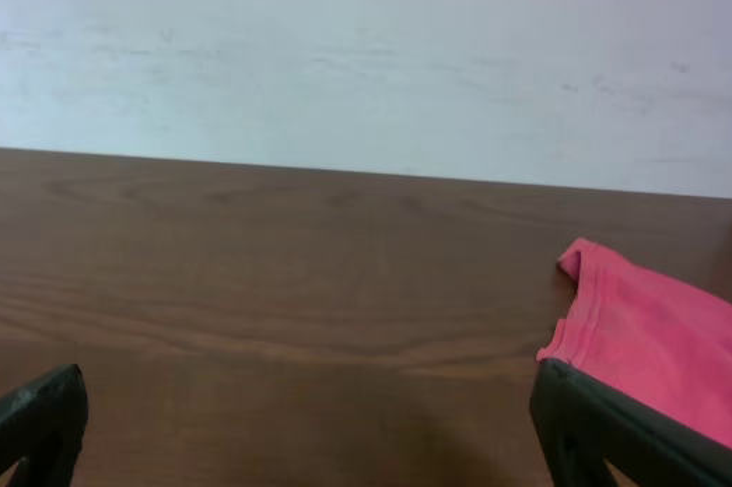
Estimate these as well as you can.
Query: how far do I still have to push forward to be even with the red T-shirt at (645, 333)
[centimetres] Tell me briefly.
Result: I'd say 21.6 cm.
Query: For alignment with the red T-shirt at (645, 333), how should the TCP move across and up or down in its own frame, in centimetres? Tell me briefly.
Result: Shift 26.3 cm right and 14.5 cm down.
